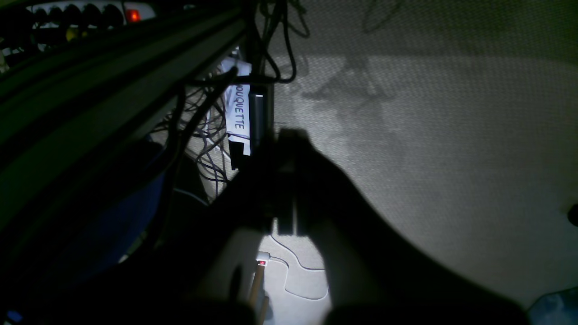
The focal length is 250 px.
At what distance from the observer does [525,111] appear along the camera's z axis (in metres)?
0.565

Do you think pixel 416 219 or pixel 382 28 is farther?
pixel 416 219

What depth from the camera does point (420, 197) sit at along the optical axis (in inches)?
28.36

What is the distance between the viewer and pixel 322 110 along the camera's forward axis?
60.5 cm

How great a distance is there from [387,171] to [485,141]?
24.1cm

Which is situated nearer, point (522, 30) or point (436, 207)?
point (522, 30)

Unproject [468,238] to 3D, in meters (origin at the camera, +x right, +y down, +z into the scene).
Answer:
(0.585, 0.241, 0.791)

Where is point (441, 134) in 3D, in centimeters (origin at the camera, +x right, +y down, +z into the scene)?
(38.4, -7.2, 61.2)

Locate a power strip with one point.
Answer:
(90, 13)

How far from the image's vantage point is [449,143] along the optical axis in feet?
2.047

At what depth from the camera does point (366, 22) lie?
499 millimetres

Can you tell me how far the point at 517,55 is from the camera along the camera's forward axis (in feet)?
1.661

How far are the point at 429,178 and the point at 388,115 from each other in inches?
9.25

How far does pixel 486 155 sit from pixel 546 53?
0.806 ft

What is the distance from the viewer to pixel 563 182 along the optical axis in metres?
0.657

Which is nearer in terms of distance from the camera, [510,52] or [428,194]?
[510,52]

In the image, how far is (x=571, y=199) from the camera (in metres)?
0.685

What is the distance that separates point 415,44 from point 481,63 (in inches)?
5.92
